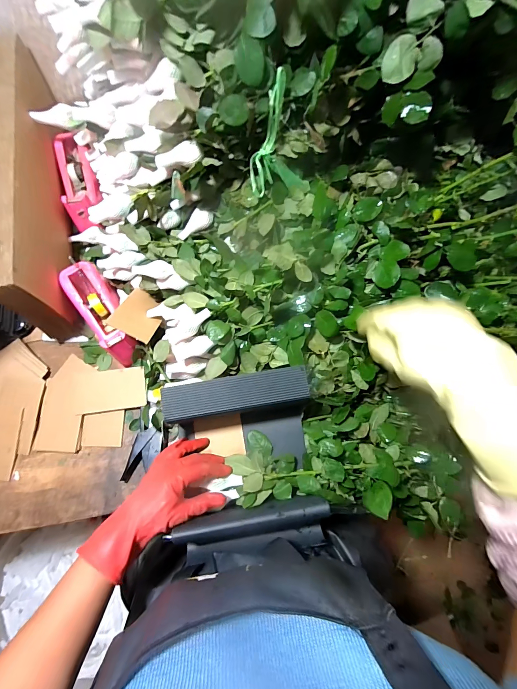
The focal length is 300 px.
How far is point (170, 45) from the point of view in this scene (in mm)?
477

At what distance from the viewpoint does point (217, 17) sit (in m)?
0.479

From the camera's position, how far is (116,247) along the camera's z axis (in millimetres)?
627

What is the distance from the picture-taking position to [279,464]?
0.470m

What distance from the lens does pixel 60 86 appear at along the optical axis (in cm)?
71.0

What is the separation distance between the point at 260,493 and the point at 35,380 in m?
0.488

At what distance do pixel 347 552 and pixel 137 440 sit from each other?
1.361 ft

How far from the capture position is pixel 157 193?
1.835 feet

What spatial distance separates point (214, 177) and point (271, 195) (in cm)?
11.0

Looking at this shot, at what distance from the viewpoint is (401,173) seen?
24.40 inches

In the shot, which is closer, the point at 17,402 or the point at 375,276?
the point at 375,276

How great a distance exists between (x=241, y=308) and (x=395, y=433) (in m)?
0.334

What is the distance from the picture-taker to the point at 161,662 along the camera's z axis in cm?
20.4

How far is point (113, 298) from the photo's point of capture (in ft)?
1.981

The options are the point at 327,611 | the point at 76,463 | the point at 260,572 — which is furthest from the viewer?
the point at 76,463

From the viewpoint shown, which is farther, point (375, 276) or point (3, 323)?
point (3, 323)

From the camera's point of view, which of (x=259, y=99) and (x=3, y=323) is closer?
(x=259, y=99)

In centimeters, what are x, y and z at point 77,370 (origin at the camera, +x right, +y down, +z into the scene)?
(-36.8, 5.6, 60.4)

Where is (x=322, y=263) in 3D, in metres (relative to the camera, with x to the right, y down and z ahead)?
(0.104, -0.130, 0.510)

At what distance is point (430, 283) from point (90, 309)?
24.60 inches

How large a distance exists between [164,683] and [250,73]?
0.705 metres

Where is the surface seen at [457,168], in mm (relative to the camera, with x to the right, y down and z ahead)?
(416, -364, 673)

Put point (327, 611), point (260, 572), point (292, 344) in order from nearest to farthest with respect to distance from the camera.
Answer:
point (327, 611)
point (260, 572)
point (292, 344)
